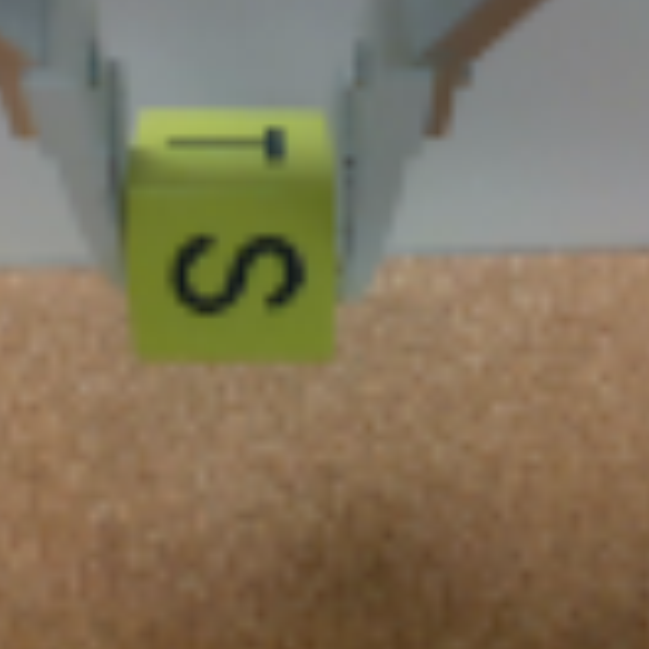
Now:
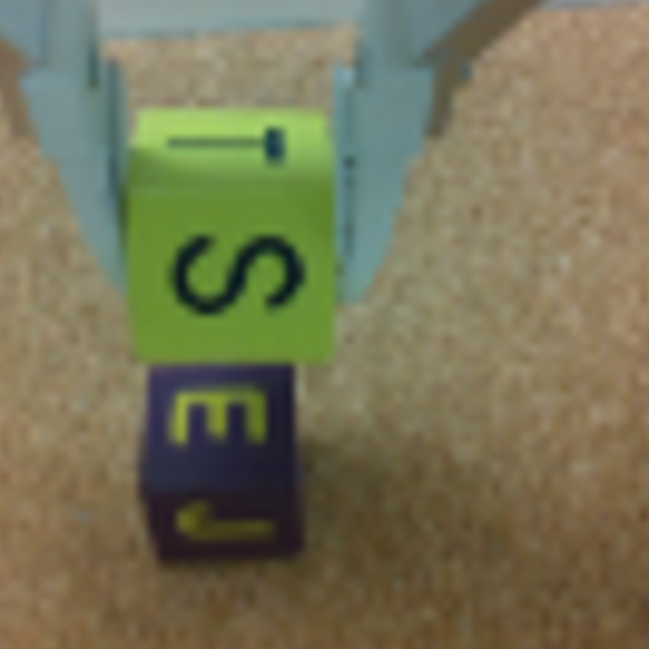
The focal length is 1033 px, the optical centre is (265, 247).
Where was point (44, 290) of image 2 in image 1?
[102, 606]
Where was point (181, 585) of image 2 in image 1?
out of view
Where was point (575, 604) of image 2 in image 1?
out of view
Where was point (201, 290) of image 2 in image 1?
moved
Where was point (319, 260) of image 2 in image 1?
moved
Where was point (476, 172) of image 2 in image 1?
[571, 459]
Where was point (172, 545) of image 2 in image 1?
out of view
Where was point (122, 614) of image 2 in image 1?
out of view
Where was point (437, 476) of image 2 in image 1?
out of view
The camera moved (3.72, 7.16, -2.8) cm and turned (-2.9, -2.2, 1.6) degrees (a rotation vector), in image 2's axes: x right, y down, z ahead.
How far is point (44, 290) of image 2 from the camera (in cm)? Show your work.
In image 1: (102, 606)
Lens distortion: small
Corrected for the turn = (102, 606) rotated by (2.9, 2.2, -1.6) degrees = (154, 550)
Parallax in y = 550 - 290 = 260 px
Pixels from centre = 550 - 247 = 303 px
Depth = (focal length · move down - pixels from centre · move ahead) / parallax = (1033 · 7.16 - 303 · (-2.8)) / 260 = (7396.28 - (-848.4)) / 260 = 8244.68 / 260 = 31.7 cm
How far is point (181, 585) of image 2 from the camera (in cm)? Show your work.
In image 1: out of view, so can't triangulate
Depth ≈ 24.8 cm
